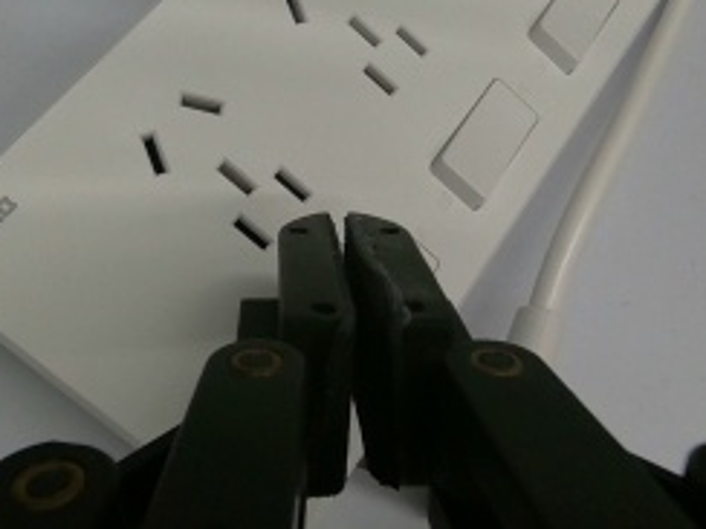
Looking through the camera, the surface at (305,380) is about 7 centimeters away.
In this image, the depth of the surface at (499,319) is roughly 16 centimeters.
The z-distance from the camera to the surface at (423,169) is 13 centimeters.
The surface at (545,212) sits 17 centimeters from the camera.
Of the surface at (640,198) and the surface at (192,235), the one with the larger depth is the surface at (640,198).
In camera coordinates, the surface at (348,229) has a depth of 10 centimeters.
